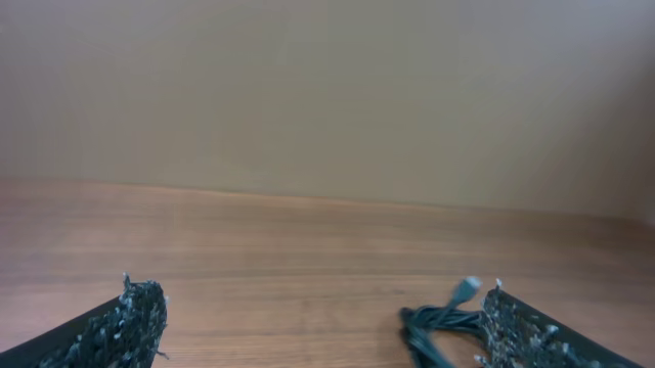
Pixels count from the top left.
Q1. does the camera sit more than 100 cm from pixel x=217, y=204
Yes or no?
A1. no

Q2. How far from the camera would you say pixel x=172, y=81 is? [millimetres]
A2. 539 mm from the camera.

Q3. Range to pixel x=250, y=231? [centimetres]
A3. It's 52 cm away.

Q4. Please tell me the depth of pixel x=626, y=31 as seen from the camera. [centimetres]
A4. Around 63 cm.

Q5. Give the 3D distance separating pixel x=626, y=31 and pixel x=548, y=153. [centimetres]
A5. It comes to 26 cm.

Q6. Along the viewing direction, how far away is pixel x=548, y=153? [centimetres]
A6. Close to 72 cm.

